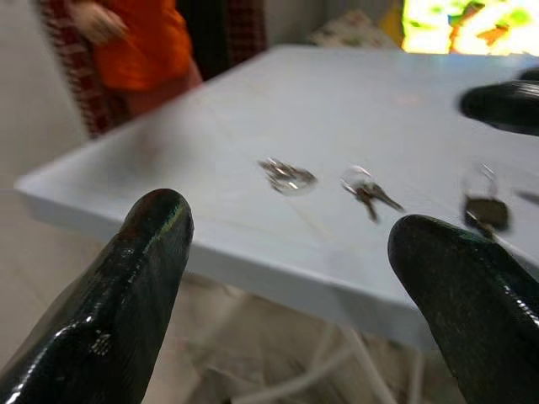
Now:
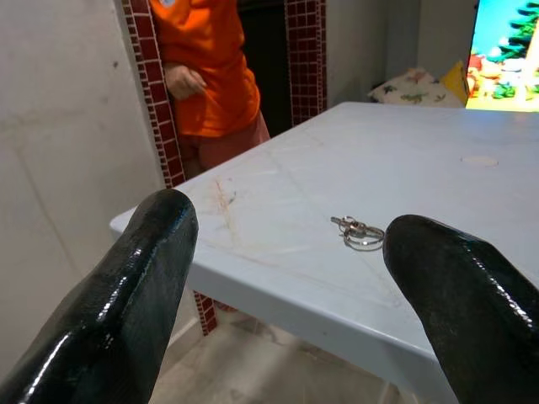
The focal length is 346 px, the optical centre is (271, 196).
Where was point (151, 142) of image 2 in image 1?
[69, 95]
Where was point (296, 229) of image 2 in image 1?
[225, 177]
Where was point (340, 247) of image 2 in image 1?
[269, 191]
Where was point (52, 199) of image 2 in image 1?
out of view
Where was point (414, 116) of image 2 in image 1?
[350, 59]
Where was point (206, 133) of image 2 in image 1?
[132, 84]
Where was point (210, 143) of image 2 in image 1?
[139, 94]
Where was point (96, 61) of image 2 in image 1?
out of view
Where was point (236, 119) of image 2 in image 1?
[165, 66]
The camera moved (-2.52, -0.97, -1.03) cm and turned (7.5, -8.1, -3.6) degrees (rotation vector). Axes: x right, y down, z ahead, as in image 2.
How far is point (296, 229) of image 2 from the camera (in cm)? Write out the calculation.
In image 1: (225, 177)
Lens distortion: small
Without the rotation = (225, 177) rotated by (-7.5, 8.1, 3.6) degrees = (274, 221)
Parallax in x = 274 - 296 = -22 px
Pixels from centre = 274 - 271 = 3 px
Depth = (focal length * move right - pixels from centre * move ahead) / parallax = (346 * (-2.52) - 3 * (-1.03)) / (-22) = (-871.92 - (-3.09)) / (-22) = -868.83 / (-22) = 39.5 cm
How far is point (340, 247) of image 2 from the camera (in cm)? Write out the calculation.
In image 1: (269, 191)
Lens distortion: small
Without the rotation = (269, 191) rotated by (-7.5, 8.1, 3.6) degrees = (317, 238)
Parallax in x = 317 - 340 = -23 px
Pixels from centre = 317 - 271 = 46 px
Depth = (focal length * move right - pixels from centre * move ahead) / parallax = (346 * (-2.52) - 46 * (-1.03)) / (-23) = (-871.92 - (-47.38)) / (-23) = -824.54 / (-23) = 35.8 cm
